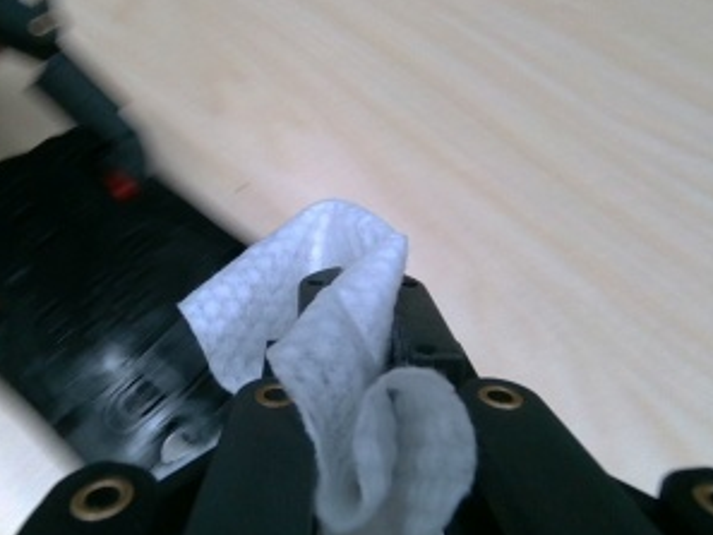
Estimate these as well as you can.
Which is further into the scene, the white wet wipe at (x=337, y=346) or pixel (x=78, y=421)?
Pixel (x=78, y=421).
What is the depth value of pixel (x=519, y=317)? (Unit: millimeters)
174mm.
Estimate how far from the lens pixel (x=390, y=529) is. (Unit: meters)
0.062m.
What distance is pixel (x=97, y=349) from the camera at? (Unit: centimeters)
11.6cm.
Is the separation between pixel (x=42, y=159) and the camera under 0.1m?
No.
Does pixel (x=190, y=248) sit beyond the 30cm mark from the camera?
No.
